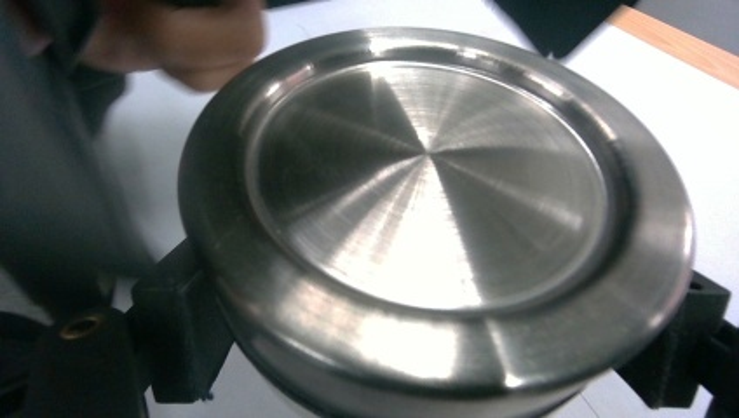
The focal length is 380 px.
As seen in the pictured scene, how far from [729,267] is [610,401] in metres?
0.125

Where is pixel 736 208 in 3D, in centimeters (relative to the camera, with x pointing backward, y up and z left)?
(-25.5, 0.0, -24.9)

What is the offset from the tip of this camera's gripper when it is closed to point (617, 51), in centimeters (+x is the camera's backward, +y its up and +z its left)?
(-27.8, 17.0, -25.0)

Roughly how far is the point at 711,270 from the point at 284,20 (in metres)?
0.462

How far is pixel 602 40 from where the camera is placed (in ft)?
1.328

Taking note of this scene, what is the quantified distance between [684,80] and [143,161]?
0.486 metres

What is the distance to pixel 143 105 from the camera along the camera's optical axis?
345 millimetres

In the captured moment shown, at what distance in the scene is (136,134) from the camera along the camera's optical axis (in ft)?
1.043

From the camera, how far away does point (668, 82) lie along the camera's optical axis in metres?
0.352

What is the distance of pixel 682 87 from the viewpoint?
0.346 meters

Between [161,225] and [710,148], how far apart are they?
0.413 metres

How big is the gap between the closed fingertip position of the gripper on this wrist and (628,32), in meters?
0.465

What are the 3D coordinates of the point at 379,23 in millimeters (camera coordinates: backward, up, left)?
(-442, 217, -12)

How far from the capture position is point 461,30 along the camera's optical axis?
0.428 metres

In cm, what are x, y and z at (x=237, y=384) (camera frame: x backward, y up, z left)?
(-18.8, -8.8, 6.5)

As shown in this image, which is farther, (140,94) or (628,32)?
(628,32)

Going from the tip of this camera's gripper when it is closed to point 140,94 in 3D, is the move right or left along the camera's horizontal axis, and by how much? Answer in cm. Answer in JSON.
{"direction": "left", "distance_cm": 22.5}

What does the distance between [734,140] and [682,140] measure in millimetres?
39

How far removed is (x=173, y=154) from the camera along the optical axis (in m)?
0.304

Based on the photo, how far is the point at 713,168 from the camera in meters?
0.280

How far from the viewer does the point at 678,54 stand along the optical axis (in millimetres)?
391

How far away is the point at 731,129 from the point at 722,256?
145mm
